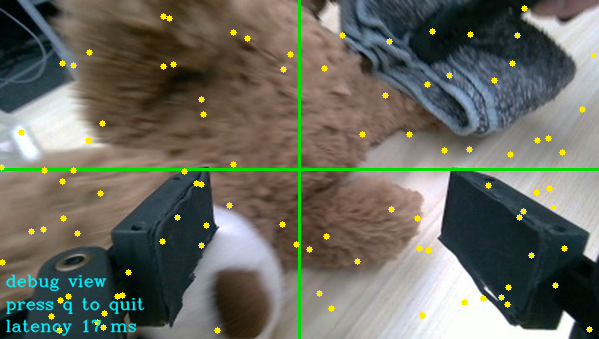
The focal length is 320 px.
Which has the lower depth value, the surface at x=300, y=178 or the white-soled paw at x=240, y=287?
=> white-soled paw at x=240, y=287
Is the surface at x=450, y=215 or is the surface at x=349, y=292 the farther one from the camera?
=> surface at x=349, y=292
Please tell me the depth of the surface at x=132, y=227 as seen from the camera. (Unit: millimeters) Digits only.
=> 67
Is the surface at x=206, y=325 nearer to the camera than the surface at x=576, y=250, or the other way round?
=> surface at x=576, y=250
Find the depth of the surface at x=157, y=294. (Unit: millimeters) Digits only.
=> 68
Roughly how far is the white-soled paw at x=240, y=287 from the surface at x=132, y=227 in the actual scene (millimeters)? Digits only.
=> 64
